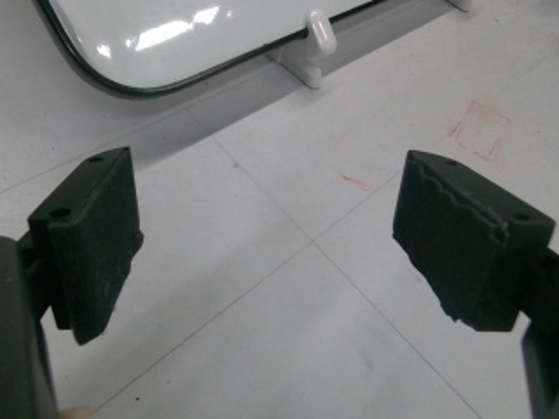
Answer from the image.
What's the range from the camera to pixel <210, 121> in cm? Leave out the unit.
18.9

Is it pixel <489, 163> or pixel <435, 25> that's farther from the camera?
pixel <435, 25>

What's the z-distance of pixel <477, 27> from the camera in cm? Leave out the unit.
29.5

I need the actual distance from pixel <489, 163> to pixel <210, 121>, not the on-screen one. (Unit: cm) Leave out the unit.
15.3

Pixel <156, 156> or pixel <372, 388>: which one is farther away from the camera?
pixel <156, 156>

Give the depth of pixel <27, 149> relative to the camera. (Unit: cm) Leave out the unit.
15.8

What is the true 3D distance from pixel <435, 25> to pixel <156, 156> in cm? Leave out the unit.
23.2

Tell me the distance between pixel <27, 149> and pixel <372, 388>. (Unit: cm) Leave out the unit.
17.2

